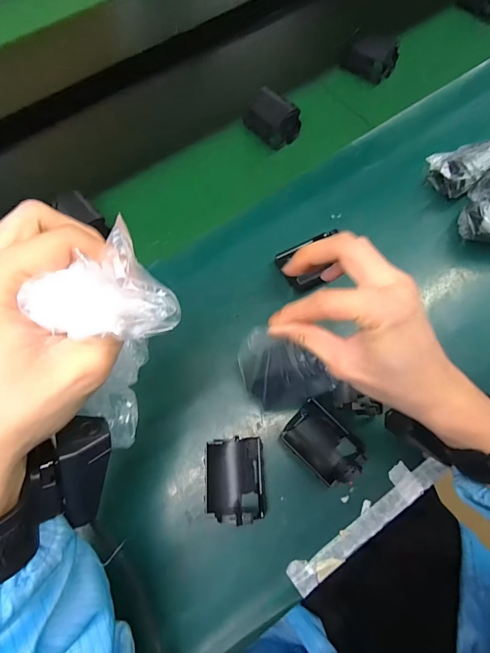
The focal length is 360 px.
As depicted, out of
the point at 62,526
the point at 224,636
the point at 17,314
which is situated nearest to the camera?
the point at 17,314

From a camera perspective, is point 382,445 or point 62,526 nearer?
point 62,526

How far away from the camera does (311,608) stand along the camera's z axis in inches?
15.97

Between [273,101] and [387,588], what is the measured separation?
62.8 centimetres

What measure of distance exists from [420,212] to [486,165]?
0.266ft

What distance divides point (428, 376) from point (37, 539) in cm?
24.8

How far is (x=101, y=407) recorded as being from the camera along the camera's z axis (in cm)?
21.9

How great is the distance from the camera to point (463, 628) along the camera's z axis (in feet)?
1.166

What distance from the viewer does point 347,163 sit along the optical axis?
1.531 ft

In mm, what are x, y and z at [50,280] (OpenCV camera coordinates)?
(-85, -20, 157)

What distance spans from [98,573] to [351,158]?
507mm

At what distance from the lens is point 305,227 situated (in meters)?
0.433

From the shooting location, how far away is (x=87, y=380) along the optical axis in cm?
16.8

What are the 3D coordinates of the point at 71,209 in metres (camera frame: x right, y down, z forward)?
(-0.201, -0.135, 0.418)

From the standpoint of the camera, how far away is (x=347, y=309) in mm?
232

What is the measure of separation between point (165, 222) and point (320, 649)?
19.53 inches

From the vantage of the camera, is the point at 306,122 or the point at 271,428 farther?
the point at 306,122

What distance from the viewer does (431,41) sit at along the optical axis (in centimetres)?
55.8

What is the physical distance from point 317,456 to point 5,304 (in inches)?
11.34

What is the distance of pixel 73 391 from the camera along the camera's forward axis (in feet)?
0.540

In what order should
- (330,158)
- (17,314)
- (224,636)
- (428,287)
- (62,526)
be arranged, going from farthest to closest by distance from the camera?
(330,158), (428,287), (224,636), (62,526), (17,314)

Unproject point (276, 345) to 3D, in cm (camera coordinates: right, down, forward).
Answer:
(2.6, 1.5, 29.3)
